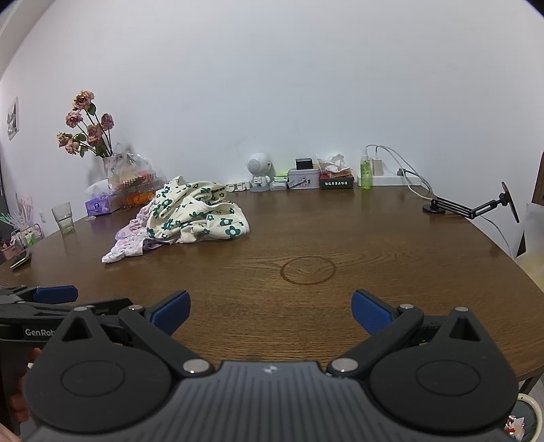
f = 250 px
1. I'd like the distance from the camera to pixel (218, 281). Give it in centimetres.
Approx. 35.1 centimetres
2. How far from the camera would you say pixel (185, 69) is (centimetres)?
Approx. 83.7 centimetres
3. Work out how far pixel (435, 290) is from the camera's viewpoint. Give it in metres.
Approx. 0.260 metres
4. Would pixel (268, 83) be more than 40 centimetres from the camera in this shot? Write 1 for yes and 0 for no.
1
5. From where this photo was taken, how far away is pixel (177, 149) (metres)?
Approx. 0.972 metres
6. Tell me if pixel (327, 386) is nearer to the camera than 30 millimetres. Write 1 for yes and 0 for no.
0
